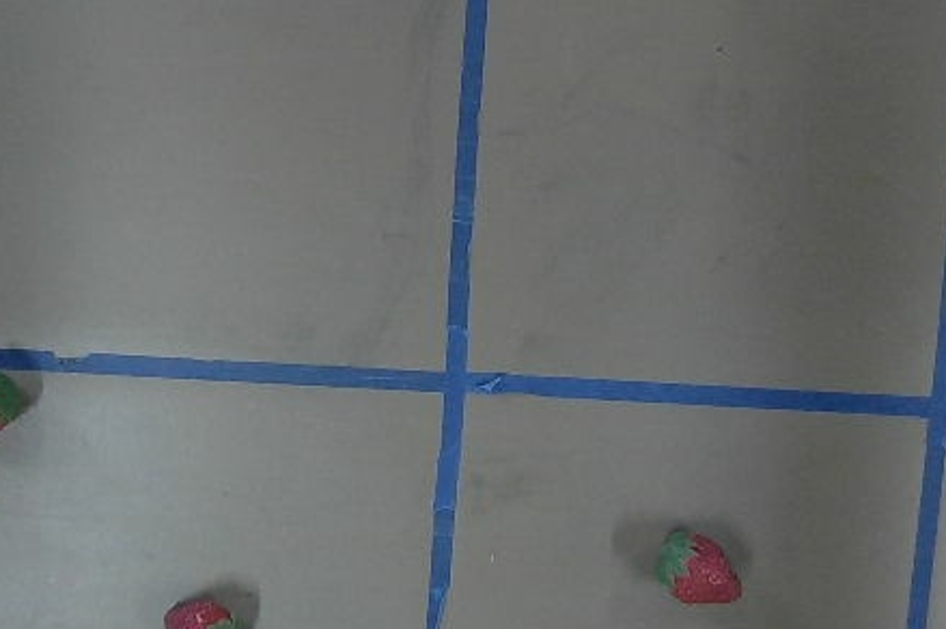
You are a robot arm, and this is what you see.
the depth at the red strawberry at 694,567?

~45.7 cm

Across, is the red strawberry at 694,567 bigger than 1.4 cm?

Yes

